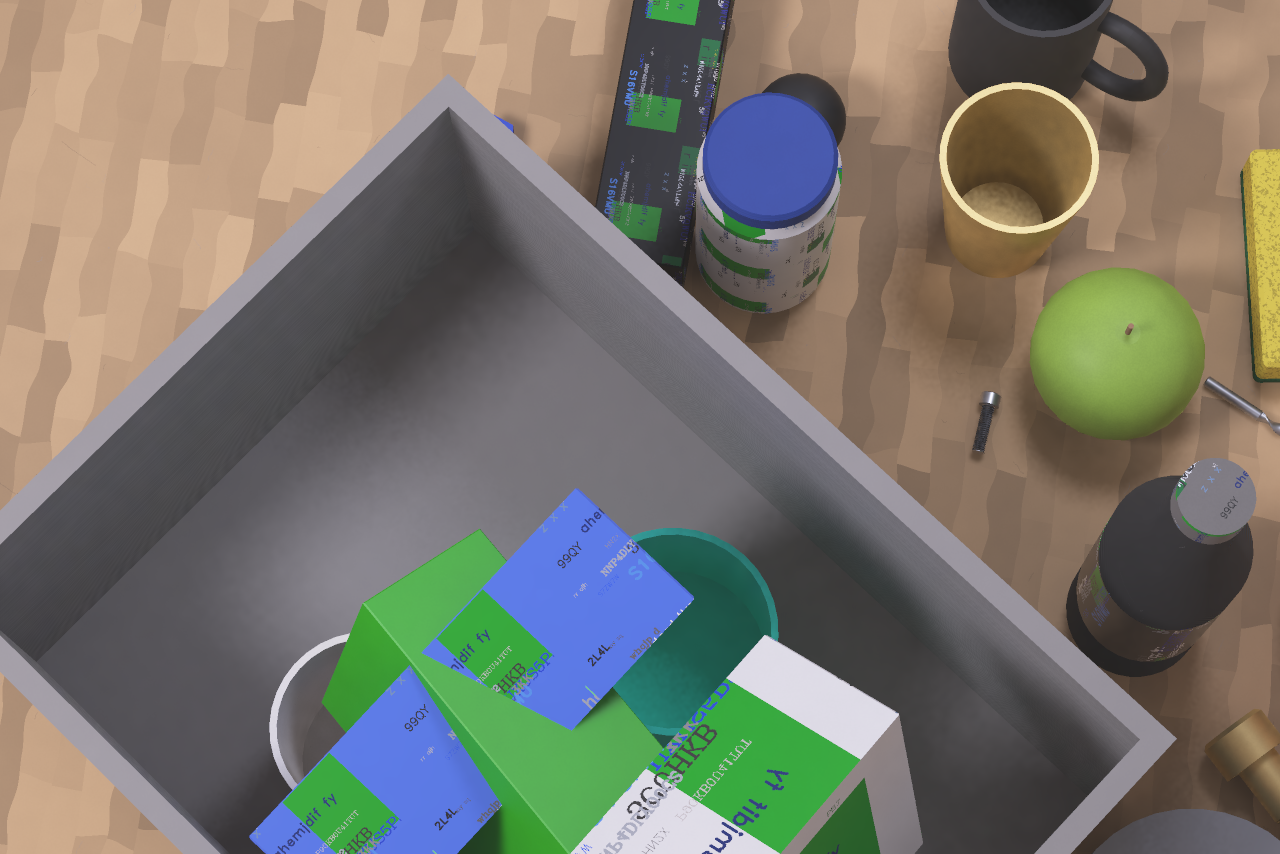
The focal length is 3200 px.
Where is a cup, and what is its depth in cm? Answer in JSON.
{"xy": [1013, 175], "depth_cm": 147.1}
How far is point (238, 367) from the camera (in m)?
1.351
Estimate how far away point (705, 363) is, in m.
1.323
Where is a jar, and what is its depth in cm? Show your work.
Pixel: (766, 202)
Endpoints: (696, 202), (837, 204)
Size in the image = √((837 − 696)² + (204 − 202)²) = 141 px
Physical size ≈ 6.0 cm
Distance = focal length × physical size ÷ size in the image = 3200 × 6.0 ÷ 141 = 136.2 cm
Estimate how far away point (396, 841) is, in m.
1.223
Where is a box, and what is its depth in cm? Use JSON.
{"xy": [508, 645], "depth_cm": 122.9}
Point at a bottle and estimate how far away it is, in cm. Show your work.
Pixel: (1164, 568)
Endpoints: (1111, 517), (1221, 611)
Size in the image = √((1221 − 1111)² + (611 − 517)²) = 145 px
Physical size ≈ 5.8 cm
Distance = focal length × physical size ÷ size in the image = 3200 × 5.8 ÷ 145 = 128.0 cm
